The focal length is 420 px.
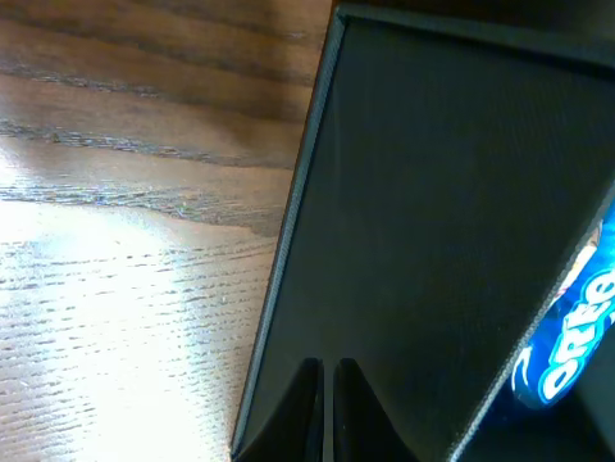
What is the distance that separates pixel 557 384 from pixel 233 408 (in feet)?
0.570

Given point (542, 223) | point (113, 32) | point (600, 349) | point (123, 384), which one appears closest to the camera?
point (542, 223)

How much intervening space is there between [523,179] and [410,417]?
0.183ft

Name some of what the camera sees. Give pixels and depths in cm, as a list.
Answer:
- Oreo pack (600, 302): 18.8 cm

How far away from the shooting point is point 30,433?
13.4cm

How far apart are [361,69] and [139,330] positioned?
3.98 inches

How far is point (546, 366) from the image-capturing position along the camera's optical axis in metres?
0.209

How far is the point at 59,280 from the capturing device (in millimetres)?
113

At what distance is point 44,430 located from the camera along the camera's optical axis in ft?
0.446

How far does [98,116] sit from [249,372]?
0.108 metres

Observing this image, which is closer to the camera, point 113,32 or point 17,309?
point 113,32

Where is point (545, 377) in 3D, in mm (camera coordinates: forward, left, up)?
(214, -126, -78)

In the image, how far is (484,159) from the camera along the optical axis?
7.0 cm

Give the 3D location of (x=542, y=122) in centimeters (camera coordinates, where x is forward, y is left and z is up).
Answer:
(6.1, -3.6, 1.6)

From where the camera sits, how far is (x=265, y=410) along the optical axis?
0.525 ft

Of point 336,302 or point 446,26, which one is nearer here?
point 446,26

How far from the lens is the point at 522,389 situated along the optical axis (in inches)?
8.76

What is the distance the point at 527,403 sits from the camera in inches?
9.03
